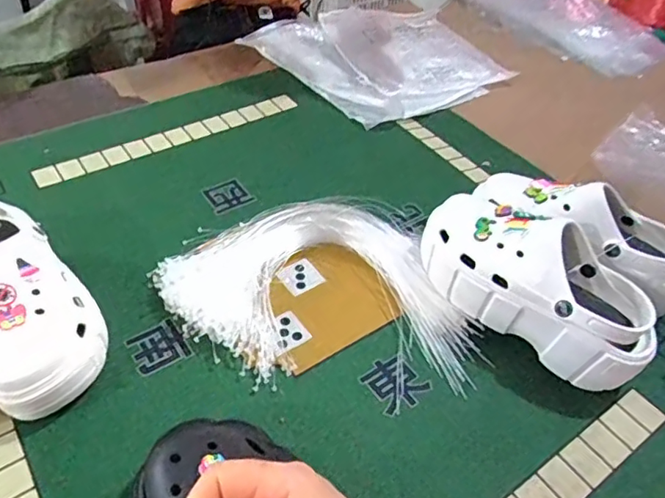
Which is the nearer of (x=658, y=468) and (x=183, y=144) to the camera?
(x=658, y=468)

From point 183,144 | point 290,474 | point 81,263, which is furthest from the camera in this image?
point 183,144

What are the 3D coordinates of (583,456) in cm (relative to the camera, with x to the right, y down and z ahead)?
(23.2, 19.2, 51.7)

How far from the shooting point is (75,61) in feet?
4.30

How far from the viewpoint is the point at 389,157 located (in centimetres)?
85.5

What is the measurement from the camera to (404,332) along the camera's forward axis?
60.0 cm

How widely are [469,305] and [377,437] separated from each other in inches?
6.52

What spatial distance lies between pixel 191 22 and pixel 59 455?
97.1cm

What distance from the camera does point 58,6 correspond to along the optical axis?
3.790 ft

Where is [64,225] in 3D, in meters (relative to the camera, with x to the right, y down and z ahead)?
(-0.326, -0.029, 0.691)

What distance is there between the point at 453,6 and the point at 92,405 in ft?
3.61

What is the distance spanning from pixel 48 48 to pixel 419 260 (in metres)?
0.98

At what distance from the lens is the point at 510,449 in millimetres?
521

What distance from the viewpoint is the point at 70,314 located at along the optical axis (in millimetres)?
526

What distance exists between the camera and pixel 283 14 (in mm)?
1236

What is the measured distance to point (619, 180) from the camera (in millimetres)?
830

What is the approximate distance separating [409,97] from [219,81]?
32.1cm

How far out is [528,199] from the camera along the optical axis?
2.098ft

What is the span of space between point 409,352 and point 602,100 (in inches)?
25.48

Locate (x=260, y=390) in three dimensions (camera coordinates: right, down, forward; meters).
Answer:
(-0.070, 0.137, 0.547)

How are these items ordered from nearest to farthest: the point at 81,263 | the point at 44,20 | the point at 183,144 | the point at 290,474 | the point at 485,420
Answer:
the point at 290,474 < the point at 485,420 < the point at 81,263 < the point at 183,144 < the point at 44,20

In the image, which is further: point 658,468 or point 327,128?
point 327,128

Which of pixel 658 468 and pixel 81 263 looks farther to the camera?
pixel 81 263
